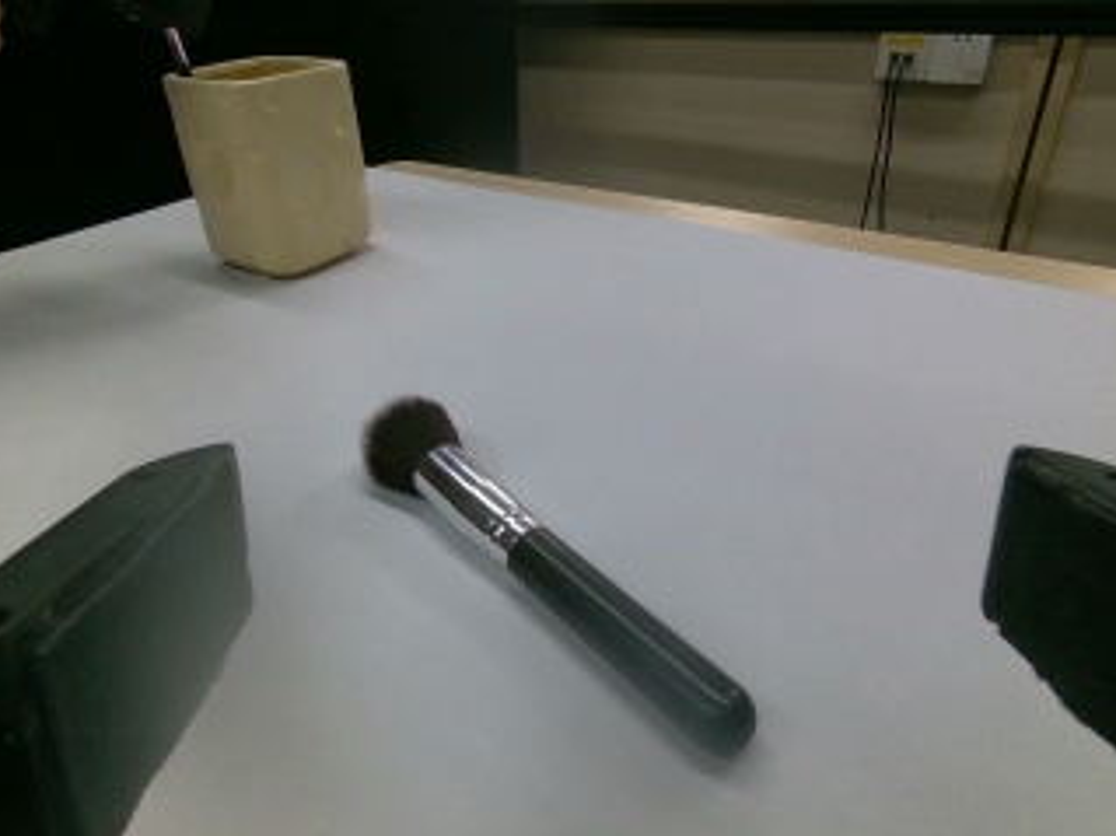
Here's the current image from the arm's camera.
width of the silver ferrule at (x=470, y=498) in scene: 1.7 centimeters.
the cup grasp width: 9.7 centimeters.
